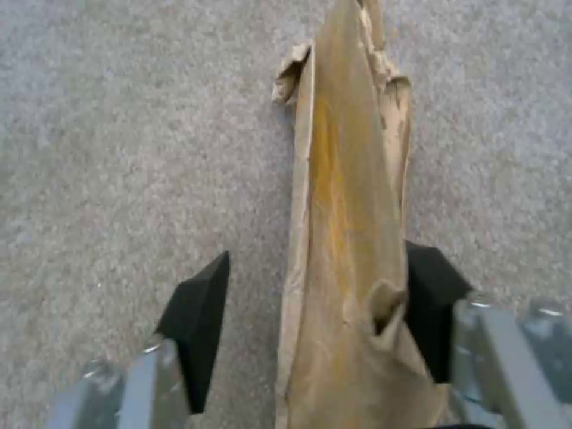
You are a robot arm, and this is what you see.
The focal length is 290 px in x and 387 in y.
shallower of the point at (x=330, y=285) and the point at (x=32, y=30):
the point at (x=330, y=285)
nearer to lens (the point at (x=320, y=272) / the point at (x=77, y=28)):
the point at (x=320, y=272)
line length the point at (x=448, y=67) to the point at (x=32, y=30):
0.289 meters
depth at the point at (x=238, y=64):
0.192 meters
